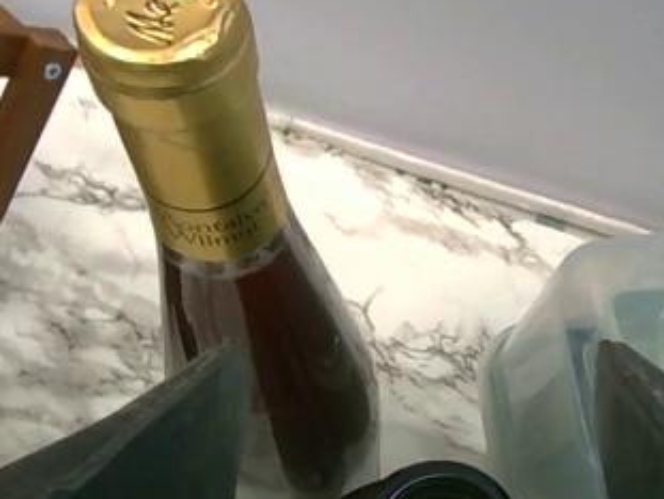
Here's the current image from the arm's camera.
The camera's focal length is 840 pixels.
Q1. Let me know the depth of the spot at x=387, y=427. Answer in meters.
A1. 0.435

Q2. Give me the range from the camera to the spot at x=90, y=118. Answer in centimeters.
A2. 53.9

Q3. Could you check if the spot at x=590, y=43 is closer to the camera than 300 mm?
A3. no

